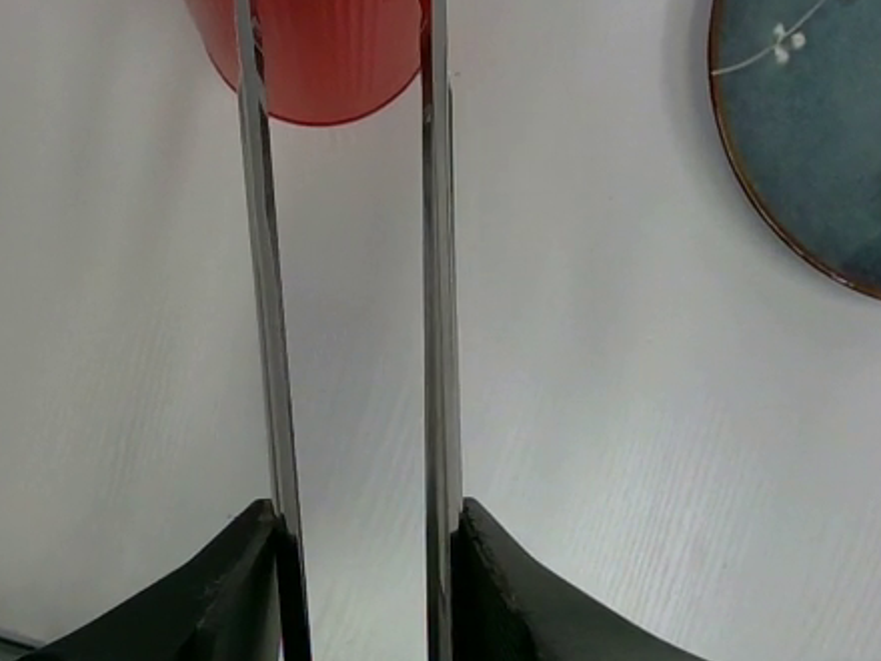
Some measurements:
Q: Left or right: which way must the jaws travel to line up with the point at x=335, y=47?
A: From what I can see, left.
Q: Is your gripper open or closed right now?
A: It's open.
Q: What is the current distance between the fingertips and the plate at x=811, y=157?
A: 0.297 m away.
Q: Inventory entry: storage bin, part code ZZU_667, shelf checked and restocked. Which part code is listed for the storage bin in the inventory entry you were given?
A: The part code listed is ZZU_667.
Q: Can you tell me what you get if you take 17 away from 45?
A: 28
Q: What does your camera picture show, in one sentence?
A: It shows my gripper's two fingers over a pale surface, with a red rounded object at the top and part of a blue-green plate at the upper right.
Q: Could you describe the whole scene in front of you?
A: I'm looking at a pale, whitish surface with my two long metal fingers reaching across it. A red, round-edged object is partly in view at the top, near my fingertips. At the upper right is part of a blue-green plate with a brown rim and a small white decoration.
